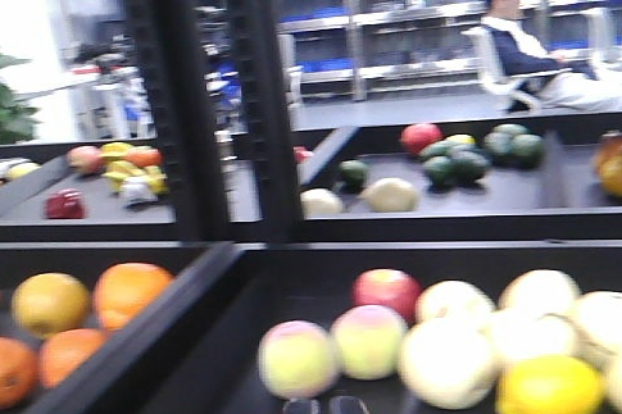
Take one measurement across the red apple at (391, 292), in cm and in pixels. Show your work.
True span: about 7.1 cm
Opposite edges: (356, 280), (415, 300)
Apparent span = sqrt((415 - 356)^2 + (300 - 280)^2) = 62 px
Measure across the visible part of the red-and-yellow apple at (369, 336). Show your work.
True span: about 7.6 cm
Opposite edges: (369, 305), (369, 380)
Apparent span = 380 - 305 = 75 px
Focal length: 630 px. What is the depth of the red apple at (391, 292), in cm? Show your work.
Depth = focal length * true span / apparent span = 630 * 7.1 / 62 = 72.1 cm
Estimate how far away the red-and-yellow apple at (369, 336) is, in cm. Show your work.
Depth = focal length * true span / apparent span = 630 * 7.6 / 75 = 63.8 cm
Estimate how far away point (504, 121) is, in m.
1.47
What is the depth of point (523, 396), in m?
0.53
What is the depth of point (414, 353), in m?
0.58
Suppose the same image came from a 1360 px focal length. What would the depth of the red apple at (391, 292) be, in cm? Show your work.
Depth = focal length * true span / apparent span = 1360 * 7.1 / 62 = 155.7 cm
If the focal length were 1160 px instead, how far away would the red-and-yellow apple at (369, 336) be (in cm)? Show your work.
Depth = focal length * true span / apparent span = 1160 * 7.6 / 75 = 117.5 cm
